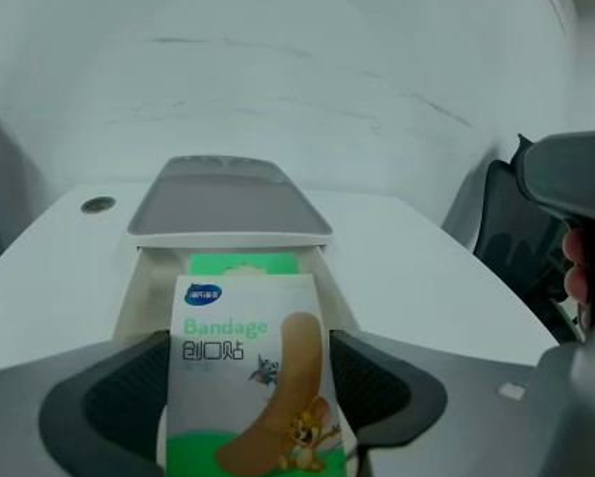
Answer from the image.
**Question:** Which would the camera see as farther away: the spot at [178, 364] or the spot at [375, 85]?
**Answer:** the spot at [375, 85]

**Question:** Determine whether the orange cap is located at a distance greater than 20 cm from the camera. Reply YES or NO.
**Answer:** not in frame

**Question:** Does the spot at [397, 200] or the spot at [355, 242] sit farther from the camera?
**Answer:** the spot at [397, 200]

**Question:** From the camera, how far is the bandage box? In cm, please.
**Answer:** ~7.5 cm

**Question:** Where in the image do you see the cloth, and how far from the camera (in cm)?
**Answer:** not in the image

